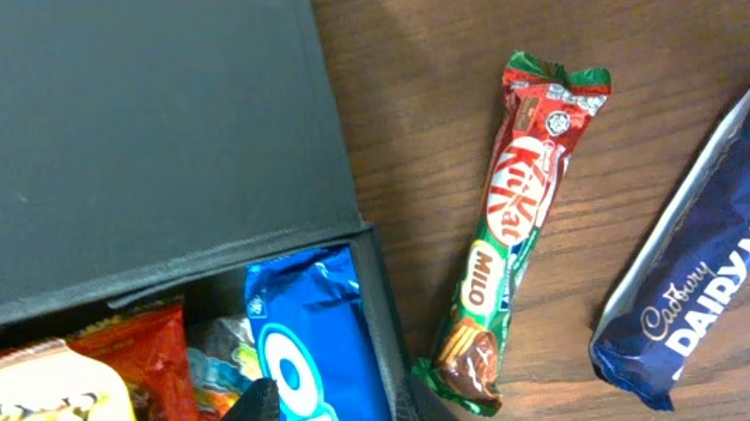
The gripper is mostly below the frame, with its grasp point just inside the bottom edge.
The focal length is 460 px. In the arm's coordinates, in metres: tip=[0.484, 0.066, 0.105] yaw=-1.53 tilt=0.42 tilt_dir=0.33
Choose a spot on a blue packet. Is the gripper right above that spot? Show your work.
Blue packet: at (722, 218)
Going straight down, the gripper lands at: (352, 350)
Gap right in the image ≈ 0.130 m
Gap up in the image ≈ 0.043 m
Image right, in the arm's axes = (cos(yaw), sin(yaw)) = (cos(-1.53), sin(-1.53)) = (0.041, -0.999)
Image up, in the arm's axes = (-sin(yaw), cos(yaw)) = (0.999, 0.041)
Move = gap right × image right + gap up × image up = 0.130 × (0.041, -0.999) + 0.043 × (0.999, 0.041) = (0.048, -0.128) m
Target = tip + move = (0.484, 0.066) + (0.048, -0.128) = (0.532, -0.062) m
Distance to move = √(0.048² + (-0.128)²) = 0.137 m
Lined up (within 0.02 m)? 0.137 ≥ 0.02, so no
